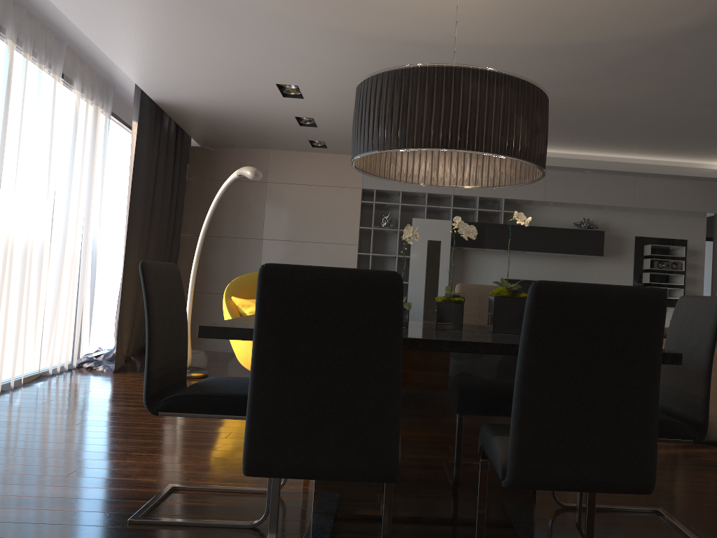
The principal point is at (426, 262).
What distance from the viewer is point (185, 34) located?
408 centimetres

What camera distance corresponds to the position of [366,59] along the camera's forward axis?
432cm

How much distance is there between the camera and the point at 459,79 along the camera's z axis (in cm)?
217

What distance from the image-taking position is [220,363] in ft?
21.2

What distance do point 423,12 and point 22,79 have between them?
290cm

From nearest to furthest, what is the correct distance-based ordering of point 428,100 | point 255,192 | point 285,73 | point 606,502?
point 428,100 < point 606,502 < point 285,73 < point 255,192

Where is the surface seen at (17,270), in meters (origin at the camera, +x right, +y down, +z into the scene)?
(-2.95, 0.06, 4.45)

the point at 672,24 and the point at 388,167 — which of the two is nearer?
the point at 388,167

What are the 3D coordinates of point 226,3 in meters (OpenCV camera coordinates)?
(-1.16, -1.50, 3.57)

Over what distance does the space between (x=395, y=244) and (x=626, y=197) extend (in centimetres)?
297

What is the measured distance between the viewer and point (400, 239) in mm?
7926

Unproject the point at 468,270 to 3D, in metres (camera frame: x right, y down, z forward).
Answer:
(0.54, 0.10, 7.98)

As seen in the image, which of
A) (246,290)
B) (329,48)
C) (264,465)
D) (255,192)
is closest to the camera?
(264,465)

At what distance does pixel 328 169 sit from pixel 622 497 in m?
5.58

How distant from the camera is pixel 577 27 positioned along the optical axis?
3.61 meters

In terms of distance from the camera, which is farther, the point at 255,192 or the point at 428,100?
the point at 255,192

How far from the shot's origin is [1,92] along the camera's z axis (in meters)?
4.05

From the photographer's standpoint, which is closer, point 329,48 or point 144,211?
point 329,48

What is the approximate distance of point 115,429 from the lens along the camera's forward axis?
3.55 m

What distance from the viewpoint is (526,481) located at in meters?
1.64

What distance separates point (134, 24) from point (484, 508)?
12.0 ft

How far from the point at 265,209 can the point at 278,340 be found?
20.2ft

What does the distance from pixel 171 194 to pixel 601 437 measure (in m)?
6.49
